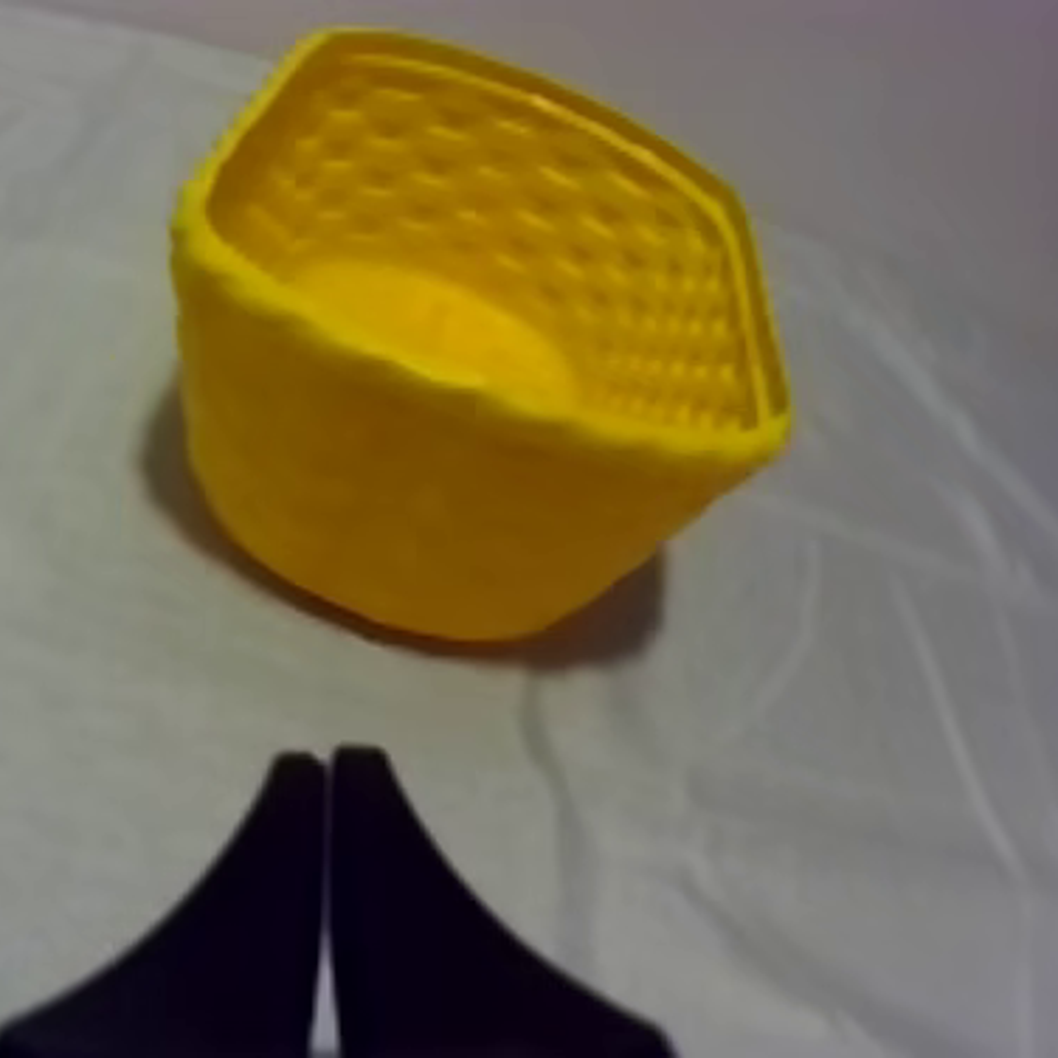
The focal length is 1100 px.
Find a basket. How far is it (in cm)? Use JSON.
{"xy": [462, 445], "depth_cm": 26.5}
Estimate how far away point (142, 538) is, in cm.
33.0
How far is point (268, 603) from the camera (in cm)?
32.7
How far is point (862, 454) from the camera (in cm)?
48.6
